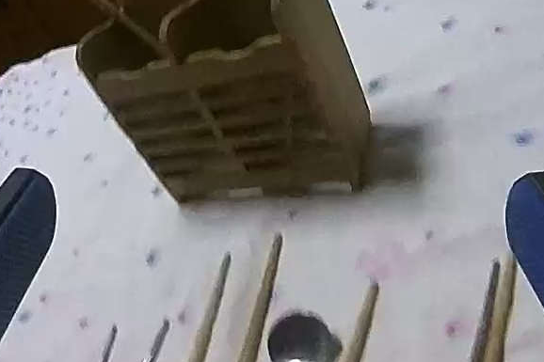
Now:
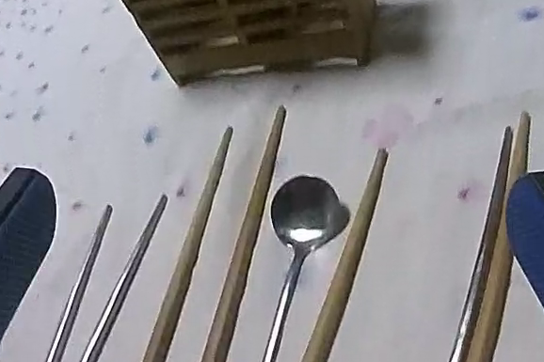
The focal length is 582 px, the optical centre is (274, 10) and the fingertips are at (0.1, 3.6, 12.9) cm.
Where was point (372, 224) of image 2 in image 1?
[364, 353]
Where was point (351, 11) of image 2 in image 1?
[344, 143]
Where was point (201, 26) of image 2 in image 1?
[199, 154]
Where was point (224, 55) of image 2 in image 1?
[222, 178]
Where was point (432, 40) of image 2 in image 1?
[425, 167]
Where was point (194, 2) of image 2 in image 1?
[190, 132]
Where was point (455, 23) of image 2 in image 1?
[448, 147]
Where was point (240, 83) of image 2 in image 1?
[238, 206]
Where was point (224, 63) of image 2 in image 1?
[222, 184]
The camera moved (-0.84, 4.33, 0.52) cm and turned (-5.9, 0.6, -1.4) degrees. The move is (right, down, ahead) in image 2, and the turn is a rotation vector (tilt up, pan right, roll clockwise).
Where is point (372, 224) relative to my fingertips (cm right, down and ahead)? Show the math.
Same point in image 1: (364, 353)
Lens distortion: too large to triangulate
Depth by eye ≈ 25.1 cm
Right of the camera ≈ 4.5 cm
Down from the camera ≈ 9.8 cm
From the fingertips = (right, down, depth) − fingertips = (4.5, 9.8, 25.1) − (0.1, 3.6, 12.9) = (4.4, 6.2, 12.2) cm
Between the fingers? no
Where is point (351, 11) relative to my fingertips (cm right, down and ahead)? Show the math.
Same point in image 1: (344, 143)
Lens distortion: small
Without the rotation = (344, 143) rotated by (5.9, -0.6, 1.4) degrees = (334, 83)
Parallax in y = 83 − 11 = 72 px
Pixels from centre = 83 − 10 = 73 px
Depth = (focal length × move down − pixels from centre × move ahead) / parallax = (582 × 4.33 − 73 × 0.52) / 72 = (2520.06 − 37.96) / 72 = 2482.1 / 72 = 34.5 cm
Right of the camera = (x − centre x) × depth / focal length = (351 − 274) × 34.5 / 582 = 4.6 cm
Down from the camera = (y − centre y) × depth / focal length = (11 − 10) × 34.5 / 582 = 0.1 cm
From the fingertips = (right, down, depth) − fingertips = (4.6, 0.1, 34.5) − (0.1, 3.6, 12.9) = (4.5, -3.5, 21.6) cm
Between the fingers? no
